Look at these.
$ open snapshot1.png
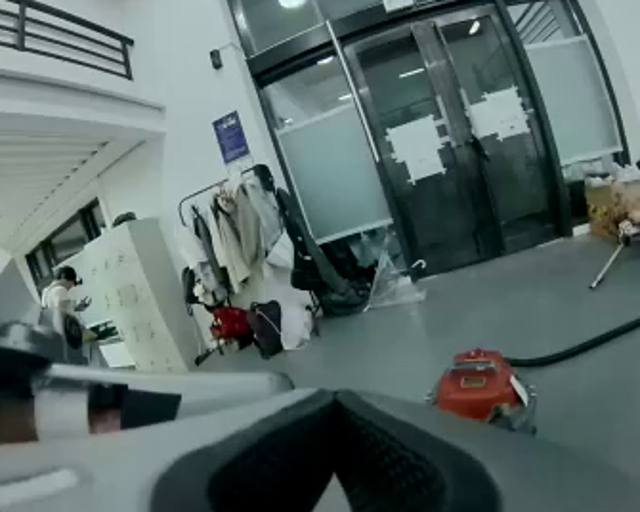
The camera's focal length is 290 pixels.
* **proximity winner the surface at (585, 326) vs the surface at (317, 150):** The surface at (585, 326)
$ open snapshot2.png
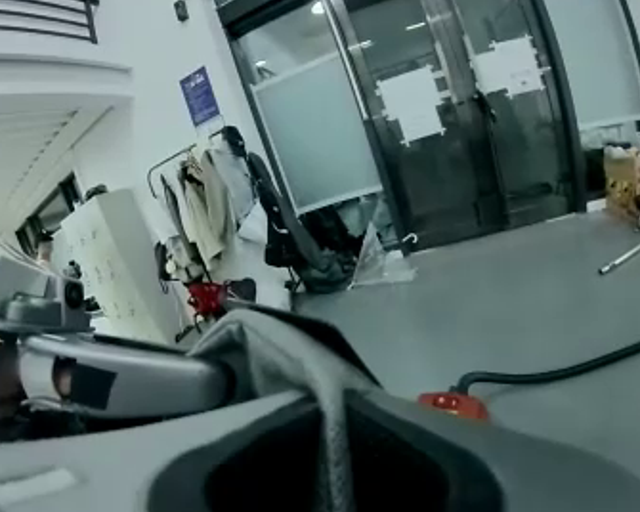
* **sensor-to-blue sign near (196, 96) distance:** 220 centimeters
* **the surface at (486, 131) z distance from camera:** 204 centimeters
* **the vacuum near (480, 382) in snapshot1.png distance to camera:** 68 centimeters
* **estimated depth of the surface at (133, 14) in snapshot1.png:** 256 centimeters
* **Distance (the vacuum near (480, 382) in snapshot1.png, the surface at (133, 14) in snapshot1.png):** 470 centimeters
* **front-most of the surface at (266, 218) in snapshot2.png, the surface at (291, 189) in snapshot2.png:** The surface at (266, 218) in snapshot2.png
